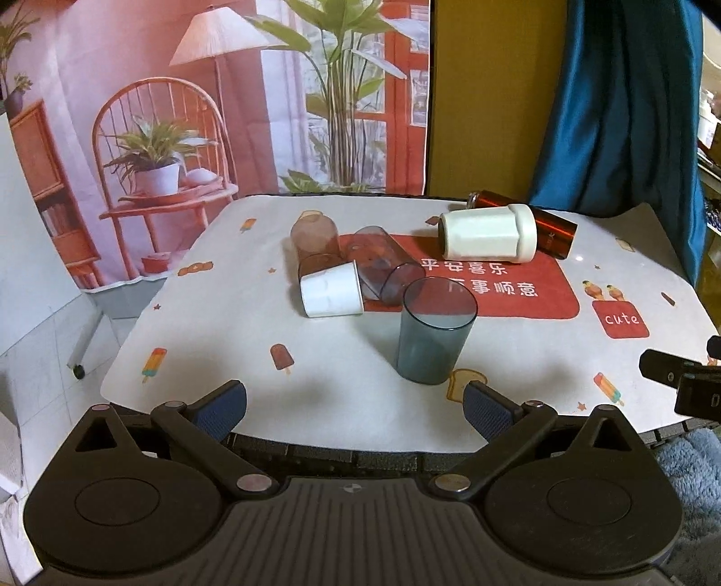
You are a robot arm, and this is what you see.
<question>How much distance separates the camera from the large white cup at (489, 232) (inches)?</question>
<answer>Approximately 17.1 in.</answer>
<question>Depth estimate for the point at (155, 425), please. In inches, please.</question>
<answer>It's about 3.1 in away.</answer>
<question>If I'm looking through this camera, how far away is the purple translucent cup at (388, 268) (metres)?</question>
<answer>The purple translucent cup at (388, 268) sits about 0.383 m away.</answer>
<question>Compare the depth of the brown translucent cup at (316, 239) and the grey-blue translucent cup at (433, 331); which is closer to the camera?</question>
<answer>That's the grey-blue translucent cup.</answer>
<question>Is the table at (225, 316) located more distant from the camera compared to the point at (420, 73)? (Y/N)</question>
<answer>N</answer>
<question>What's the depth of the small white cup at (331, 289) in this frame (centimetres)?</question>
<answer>Approximately 37.2 cm.</answer>
